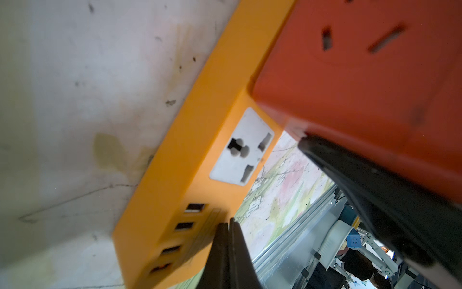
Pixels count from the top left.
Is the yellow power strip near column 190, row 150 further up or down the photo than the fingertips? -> up
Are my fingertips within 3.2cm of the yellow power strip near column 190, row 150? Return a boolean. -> false
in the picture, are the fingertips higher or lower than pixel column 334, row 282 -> higher
